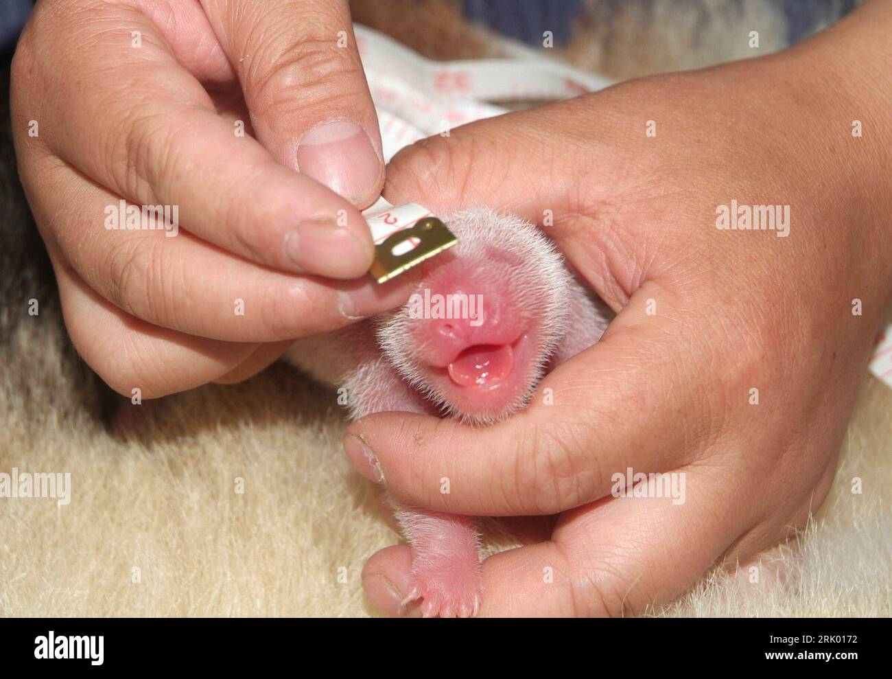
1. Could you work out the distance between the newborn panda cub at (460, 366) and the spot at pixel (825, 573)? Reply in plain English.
As the crow flies, the newborn panda cub at (460, 366) to the spot at pixel (825, 573) is 2.8 inches.
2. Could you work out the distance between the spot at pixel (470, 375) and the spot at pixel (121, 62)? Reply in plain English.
As the crow flies, the spot at pixel (470, 375) to the spot at pixel (121, 62) is 3.1 inches.
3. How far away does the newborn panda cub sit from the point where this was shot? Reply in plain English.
In this image, the depth of the newborn panda cub is roughly 9.4 inches.
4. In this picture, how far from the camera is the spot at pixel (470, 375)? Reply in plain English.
Along the camera's viewing axis, the spot at pixel (470, 375) is 9.3 inches out.
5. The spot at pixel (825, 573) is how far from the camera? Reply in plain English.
The spot at pixel (825, 573) is at a depth of 9.4 inches.
